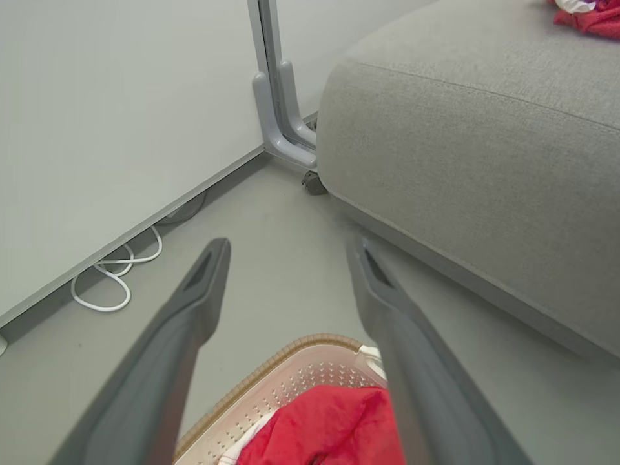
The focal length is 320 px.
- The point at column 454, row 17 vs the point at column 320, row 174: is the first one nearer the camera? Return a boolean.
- True
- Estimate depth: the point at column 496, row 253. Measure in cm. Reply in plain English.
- The range from the camera to the point at column 496, row 253 is 38.3cm.
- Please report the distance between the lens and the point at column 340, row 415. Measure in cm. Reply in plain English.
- In camera coordinates, the point at column 340, row 415 has a depth of 33.1cm.
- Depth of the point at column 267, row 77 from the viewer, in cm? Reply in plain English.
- Seen from the camera, the point at column 267, row 77 lies at a depth of 67.3cm.
